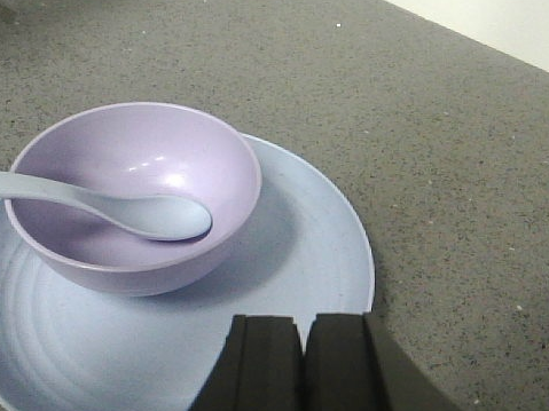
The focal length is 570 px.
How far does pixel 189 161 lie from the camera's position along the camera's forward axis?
0.381m

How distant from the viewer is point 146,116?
1.189 ft

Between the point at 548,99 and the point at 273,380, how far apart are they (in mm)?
519

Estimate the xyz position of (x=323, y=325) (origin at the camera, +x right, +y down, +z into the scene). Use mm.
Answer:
(9, 23, 107)

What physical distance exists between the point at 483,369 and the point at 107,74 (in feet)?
1.171

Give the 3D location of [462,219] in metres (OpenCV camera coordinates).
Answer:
(0.134, 0.010, 0.400)

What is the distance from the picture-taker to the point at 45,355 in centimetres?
29.3

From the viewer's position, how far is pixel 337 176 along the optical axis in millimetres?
417

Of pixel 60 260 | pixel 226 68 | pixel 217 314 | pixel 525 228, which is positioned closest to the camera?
pixel 60 260

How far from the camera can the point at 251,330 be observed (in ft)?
0.343

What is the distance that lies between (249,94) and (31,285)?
236 mm

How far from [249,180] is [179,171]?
0.222 feet

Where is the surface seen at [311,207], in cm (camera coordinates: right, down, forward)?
(2.4, 0.2, 37.1)

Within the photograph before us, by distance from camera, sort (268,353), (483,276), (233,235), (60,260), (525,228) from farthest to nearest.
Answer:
(525,228)
(483,276)
(233,235)
(60,260)
(268,353)

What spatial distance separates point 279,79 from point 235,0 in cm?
14.1

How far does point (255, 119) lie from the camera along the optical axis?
0.455m

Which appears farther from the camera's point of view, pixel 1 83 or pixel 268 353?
pixel 1 83

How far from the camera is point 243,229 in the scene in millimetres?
302

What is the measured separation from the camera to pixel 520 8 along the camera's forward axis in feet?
1.763

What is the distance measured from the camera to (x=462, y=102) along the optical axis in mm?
504

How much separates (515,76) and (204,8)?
0.311 meters

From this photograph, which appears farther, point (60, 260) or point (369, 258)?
point (369, 258)

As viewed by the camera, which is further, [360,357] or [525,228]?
[525,228]
